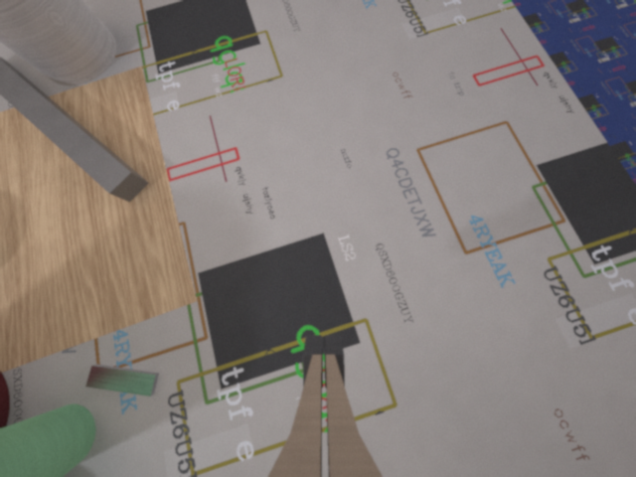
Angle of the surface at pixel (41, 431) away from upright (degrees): 6
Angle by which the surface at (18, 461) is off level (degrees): 84
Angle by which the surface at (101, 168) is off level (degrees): 0
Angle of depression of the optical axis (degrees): 78
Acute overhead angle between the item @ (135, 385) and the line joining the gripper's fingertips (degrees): 7
